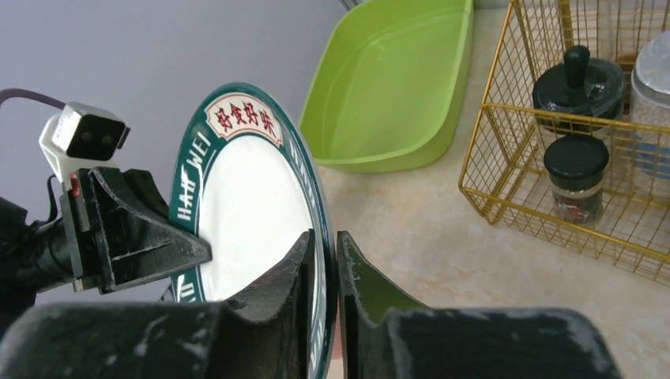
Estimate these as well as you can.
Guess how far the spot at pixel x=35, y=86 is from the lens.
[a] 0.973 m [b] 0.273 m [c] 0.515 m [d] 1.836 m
c
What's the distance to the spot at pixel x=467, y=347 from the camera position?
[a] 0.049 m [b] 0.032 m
b
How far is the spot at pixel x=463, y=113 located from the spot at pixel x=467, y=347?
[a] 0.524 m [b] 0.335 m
a
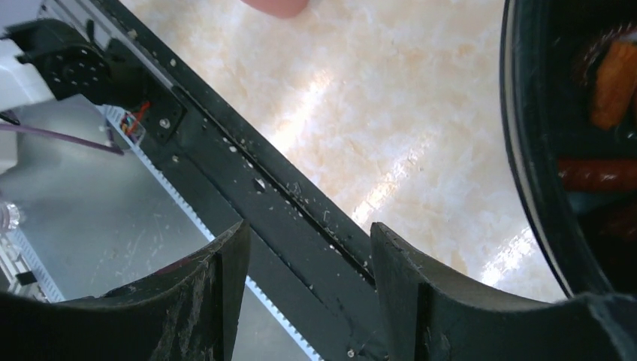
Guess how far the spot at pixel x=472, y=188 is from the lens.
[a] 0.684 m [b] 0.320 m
b
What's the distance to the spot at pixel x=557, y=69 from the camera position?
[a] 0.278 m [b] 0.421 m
a
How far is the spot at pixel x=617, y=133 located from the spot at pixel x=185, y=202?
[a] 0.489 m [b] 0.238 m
a
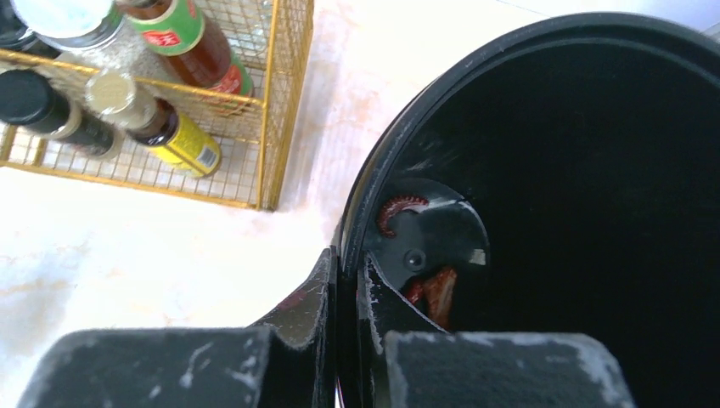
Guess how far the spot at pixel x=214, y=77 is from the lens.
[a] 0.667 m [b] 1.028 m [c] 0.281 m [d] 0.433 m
c
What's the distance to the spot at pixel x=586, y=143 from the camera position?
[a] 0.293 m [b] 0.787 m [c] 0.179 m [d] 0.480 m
c
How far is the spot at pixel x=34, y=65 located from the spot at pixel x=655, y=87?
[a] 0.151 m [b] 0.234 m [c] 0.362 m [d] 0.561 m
c
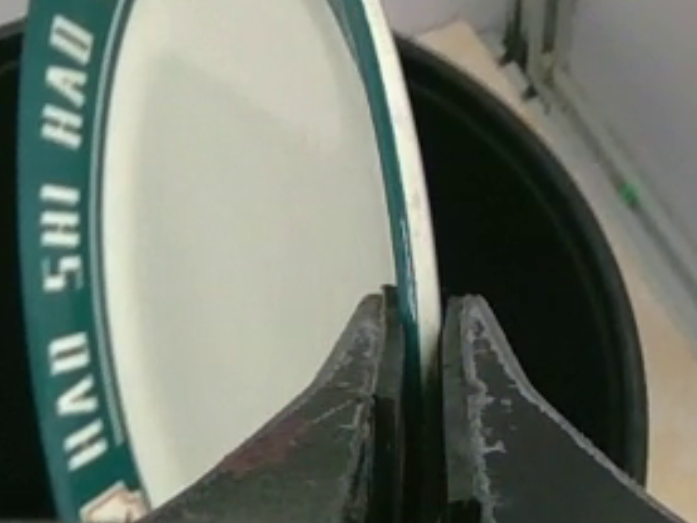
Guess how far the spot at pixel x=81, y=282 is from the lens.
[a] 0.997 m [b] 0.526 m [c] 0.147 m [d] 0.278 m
d
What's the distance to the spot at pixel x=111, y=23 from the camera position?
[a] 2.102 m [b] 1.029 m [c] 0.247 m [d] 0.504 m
c
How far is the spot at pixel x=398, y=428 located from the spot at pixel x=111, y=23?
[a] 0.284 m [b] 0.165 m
b
